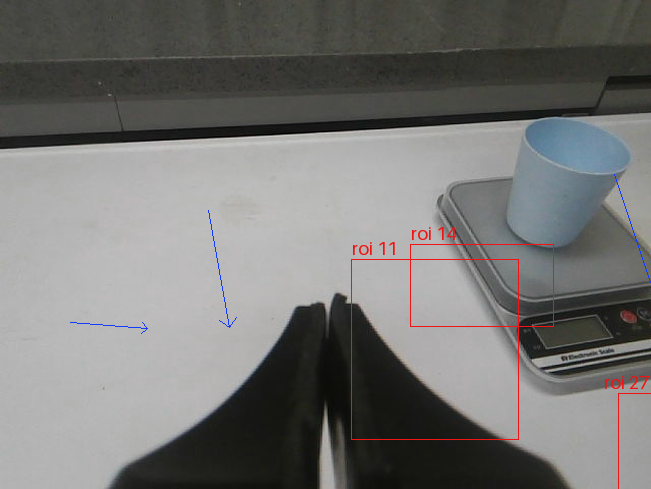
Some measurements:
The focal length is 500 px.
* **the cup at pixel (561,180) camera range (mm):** 354
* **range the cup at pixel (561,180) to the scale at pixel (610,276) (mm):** 95
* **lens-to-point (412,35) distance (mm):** 577
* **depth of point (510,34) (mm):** 594
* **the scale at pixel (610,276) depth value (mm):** 388
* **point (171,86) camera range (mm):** 524
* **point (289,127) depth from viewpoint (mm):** 601
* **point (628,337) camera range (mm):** 364
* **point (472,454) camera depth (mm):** 61
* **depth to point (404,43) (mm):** 559
